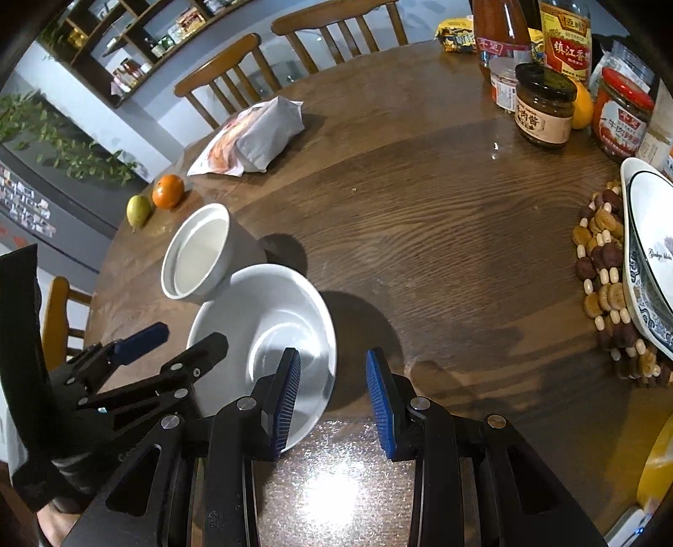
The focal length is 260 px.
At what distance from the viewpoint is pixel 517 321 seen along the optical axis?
13.2 cm

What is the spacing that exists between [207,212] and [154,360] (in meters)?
0.199

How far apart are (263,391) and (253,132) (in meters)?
0.267

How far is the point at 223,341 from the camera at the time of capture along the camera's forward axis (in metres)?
0.156

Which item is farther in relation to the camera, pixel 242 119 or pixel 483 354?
pixel 242 119

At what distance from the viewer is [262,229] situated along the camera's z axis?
25.0 cm

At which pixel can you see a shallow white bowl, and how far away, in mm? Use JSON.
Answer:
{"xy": [269, 320], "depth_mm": 194}

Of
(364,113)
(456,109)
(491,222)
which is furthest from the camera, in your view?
(364,113)

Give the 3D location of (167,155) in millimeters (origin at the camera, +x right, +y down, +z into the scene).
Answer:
(-923, -732, 1081)

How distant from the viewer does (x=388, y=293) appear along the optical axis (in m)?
0.174

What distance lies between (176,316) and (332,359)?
230 millimetres

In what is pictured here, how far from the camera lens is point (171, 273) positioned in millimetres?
196

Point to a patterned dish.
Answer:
(648,253)

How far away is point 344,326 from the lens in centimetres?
17.8

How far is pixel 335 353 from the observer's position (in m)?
0.121

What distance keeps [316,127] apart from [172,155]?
1.332 meters

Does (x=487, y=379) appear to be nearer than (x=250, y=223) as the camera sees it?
Yes

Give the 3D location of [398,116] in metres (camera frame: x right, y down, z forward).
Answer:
(0.073, -0.194, 0.240)

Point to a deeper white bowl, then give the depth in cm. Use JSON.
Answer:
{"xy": [198, 253], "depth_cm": 21.8}

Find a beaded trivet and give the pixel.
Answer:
(602, 269)

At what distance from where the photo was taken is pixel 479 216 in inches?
6.53
